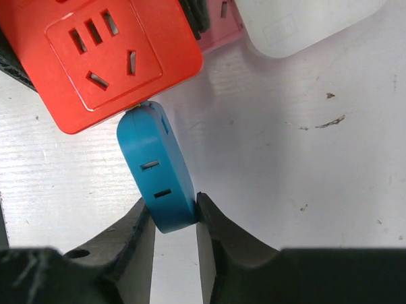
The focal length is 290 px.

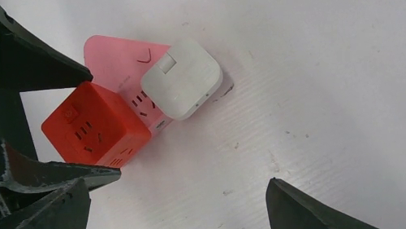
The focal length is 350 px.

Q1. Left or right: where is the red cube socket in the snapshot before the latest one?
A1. left

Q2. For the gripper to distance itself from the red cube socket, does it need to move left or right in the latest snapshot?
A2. right

